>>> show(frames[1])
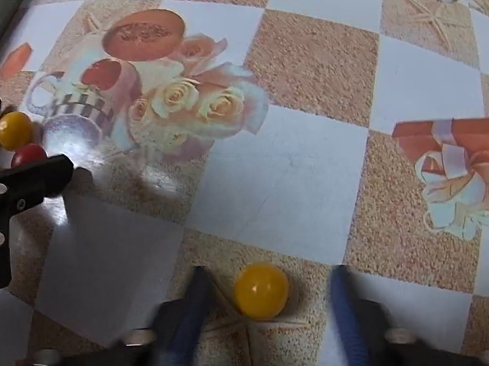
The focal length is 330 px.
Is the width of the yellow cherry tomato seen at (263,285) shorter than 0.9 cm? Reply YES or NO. NO
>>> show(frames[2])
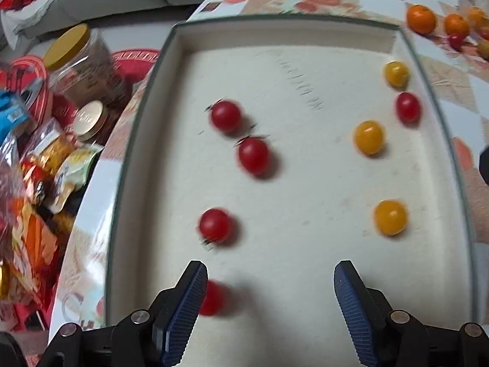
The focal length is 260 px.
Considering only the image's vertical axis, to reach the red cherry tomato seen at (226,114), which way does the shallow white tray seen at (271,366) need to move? up
